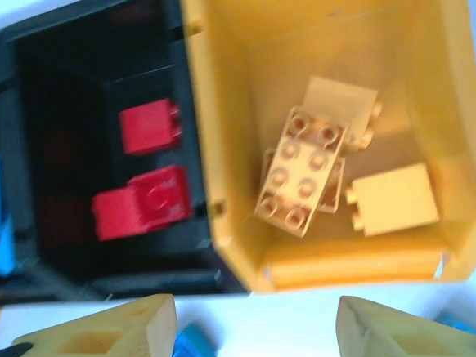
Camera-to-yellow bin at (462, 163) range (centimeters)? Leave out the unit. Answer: 14
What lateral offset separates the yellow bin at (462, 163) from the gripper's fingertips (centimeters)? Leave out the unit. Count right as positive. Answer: 9
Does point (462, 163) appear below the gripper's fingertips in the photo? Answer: no
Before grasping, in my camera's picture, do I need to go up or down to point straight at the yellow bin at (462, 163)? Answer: up
